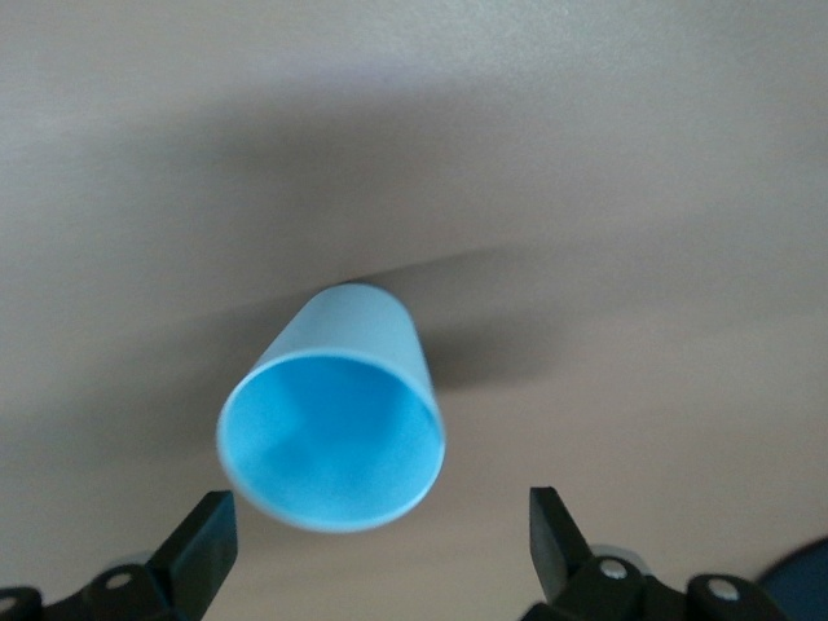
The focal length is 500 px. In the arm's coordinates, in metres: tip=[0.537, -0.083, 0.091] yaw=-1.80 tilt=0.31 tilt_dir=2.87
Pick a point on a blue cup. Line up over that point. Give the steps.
Blue cup: pixel (331, 436)
Where the gripper would land: (395, 356)
Error right in the picture ≈ -0.025 m
Error up in the picture ≈ -0.014 m
Picture right, in the arm's axes = (cos(yaw), sin(yaw)) = (cos(-1.80), sin(-1.80)) = (-0.227, -0.974)
Picture up, in the arm's axes = (-sin(yaw), cos(yaw)) = (0.974, -0.227)
Move = error right × picture right + error up × picture up = -0.025 × (-0.227, -0.974) + (-0.014) × (0.974, -0.227) = (-0.008, 0.028) m
Target = tip + move = (0.537, -0.083) + (-0.008, 0.028) = (0.529, -0.055) m
Length of the move = √((-0.008)² + 0.028²) = 0.029 m
Lined up before the move (within 0.02 m)? 0.029 ≥ 0.02, so no
